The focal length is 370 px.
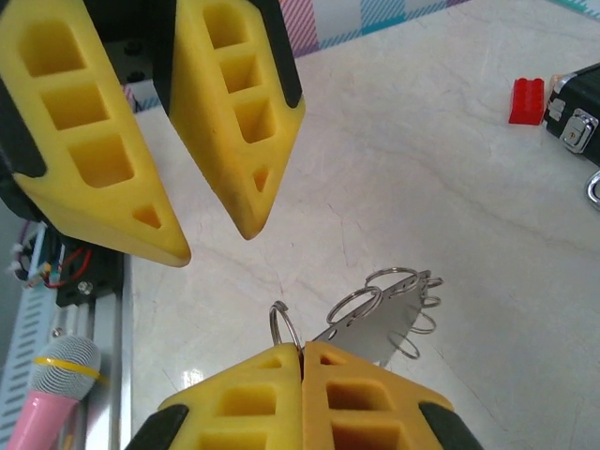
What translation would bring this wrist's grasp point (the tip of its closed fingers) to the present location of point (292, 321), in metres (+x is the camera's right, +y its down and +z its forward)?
(-0.004, 0.050, 0.237)

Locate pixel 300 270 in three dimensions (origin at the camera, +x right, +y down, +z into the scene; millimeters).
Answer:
(5, 43, 361)

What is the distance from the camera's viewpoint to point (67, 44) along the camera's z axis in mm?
76

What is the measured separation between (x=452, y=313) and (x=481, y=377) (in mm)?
53

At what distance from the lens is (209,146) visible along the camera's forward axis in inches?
4.18

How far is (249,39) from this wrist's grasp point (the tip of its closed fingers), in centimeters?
8.3

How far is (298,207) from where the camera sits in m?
0.413

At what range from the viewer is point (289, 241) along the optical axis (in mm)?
386

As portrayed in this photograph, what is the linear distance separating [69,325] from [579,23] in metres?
0.771

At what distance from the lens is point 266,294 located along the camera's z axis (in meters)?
0.351

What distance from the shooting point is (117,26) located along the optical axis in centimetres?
11.1

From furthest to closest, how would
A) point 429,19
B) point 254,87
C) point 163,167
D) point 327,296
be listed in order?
point 429,19 > point 163,167 > point 327,296 > point 254,87

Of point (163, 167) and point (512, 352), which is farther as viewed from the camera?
point (163, 167)

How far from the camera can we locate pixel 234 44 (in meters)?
0.097

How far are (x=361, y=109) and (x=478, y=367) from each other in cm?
35.6

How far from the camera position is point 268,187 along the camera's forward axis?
0.097 meters

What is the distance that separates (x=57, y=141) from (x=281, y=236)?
322 millimetres

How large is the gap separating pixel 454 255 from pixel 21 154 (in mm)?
338

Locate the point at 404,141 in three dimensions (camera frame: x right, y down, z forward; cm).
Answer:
(13.3, -10.4, 44.8)

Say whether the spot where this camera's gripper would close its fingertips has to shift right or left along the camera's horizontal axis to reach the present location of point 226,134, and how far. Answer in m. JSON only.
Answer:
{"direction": "left", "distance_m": 0.019}

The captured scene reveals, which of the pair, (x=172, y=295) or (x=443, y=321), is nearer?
(x=443, y=321)

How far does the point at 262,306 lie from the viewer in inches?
13.54

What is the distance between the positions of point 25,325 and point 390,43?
0.634 metres

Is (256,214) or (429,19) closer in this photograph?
(256,214)

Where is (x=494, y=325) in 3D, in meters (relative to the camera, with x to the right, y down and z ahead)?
(0.160, 0.080, 0.294)

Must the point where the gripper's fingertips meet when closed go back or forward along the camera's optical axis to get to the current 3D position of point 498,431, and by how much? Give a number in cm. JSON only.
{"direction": "forward", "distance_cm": 15.7}

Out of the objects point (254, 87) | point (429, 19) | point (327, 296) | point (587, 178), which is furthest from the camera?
point (429, 19)
